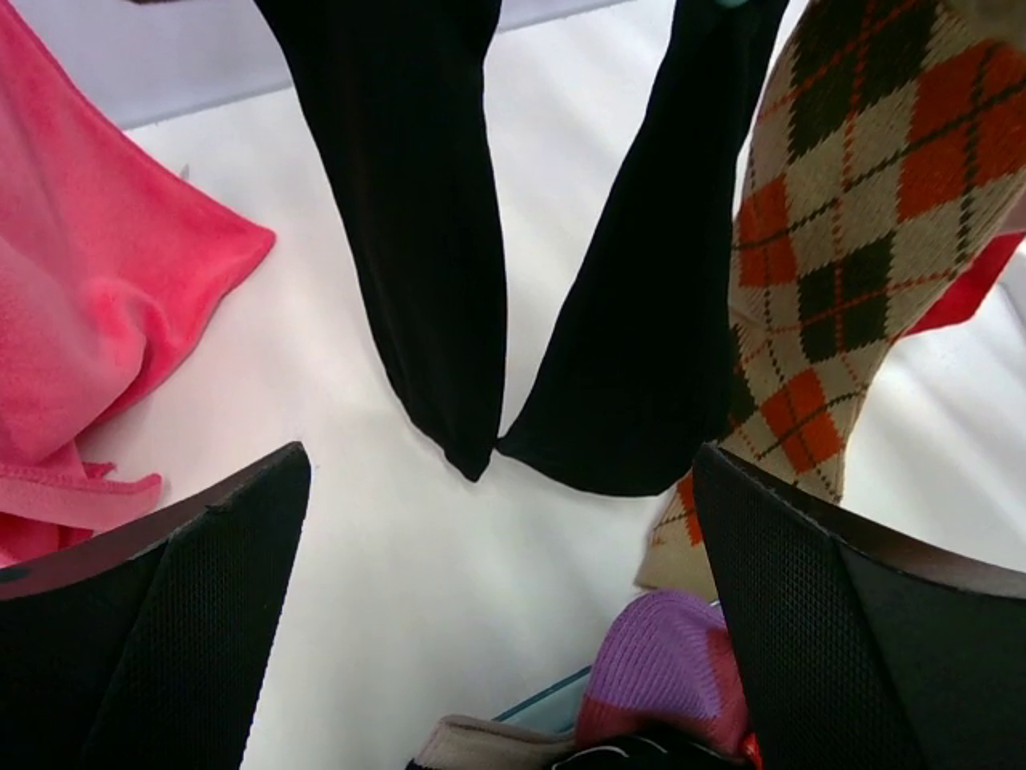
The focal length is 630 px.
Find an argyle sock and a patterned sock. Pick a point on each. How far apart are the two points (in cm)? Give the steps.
Argyle sock: pixel (885, 175), depth ≈ 16.7 cm
Patterned sock: pixel (664, 666), depth ≈ 18.2 cm
Offset across the image ≈ 14.9 cm
Depth offset = 18.2 − 16.7 = 1.5 cm
Distance = √(offset across the image² + depth offset²) = √(14.9² + 1.5²) = 15.0 cm
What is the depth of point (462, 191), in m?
0.182
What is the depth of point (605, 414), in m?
0.225
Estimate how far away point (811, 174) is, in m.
0.184
